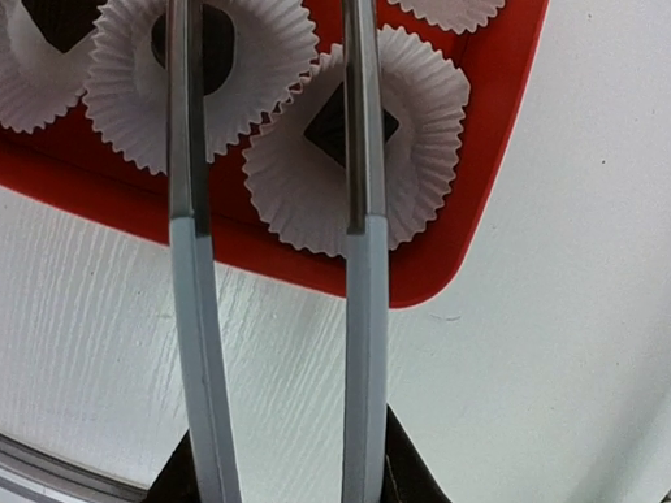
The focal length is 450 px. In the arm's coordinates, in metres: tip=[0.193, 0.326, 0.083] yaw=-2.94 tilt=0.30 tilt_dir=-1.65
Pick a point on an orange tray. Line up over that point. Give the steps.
Orange tray: at (498, 146)
Going straight down, the gripper lands at: (271, 288)
Offset right in the image ≈ 0.064 m
Offset up in the image ≈ 0.060 m
Image right, in the arm's axes = (cos(yaw), sin(yaw)) = (cos(-2.94), sin(-2.94)) = (-0.980, -0.200)
Image up, in the arm's axes = (-sin(yaw), cos(yaw)) = (0.200, -0.980)
Move = offset right × image right + offset up × image up = 0.064 × (-0.980, -0.200) + 0.060 × (0.200, -0.980) = (-0.051, -0.072) m
New position = tip + move = (0.193, 0.326) + (-0.051, -0.072) = (0.142, 0.254) m
Distance to move = √((-0.051)² + (-0.072)²) = 0.088 m
Lined up already (within 0.02 m)? 0.088 ≥ 0.02, so no
